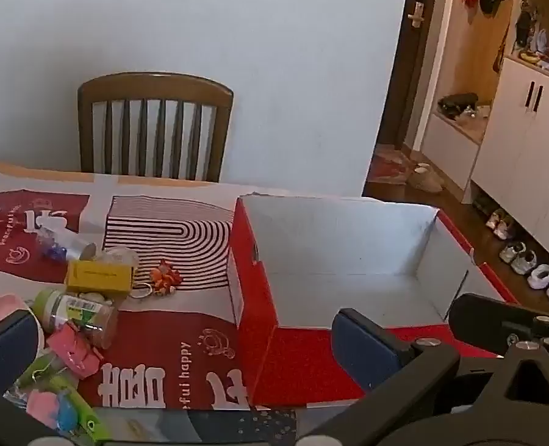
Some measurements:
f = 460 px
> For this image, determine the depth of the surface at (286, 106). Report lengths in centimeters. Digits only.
140.0
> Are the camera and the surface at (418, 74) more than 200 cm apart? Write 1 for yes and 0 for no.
1
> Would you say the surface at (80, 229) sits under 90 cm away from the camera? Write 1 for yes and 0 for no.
1
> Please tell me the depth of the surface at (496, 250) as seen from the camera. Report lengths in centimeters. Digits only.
236.3
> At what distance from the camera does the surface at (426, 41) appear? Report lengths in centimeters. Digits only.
296.7
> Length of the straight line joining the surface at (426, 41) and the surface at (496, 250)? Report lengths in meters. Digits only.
1.545
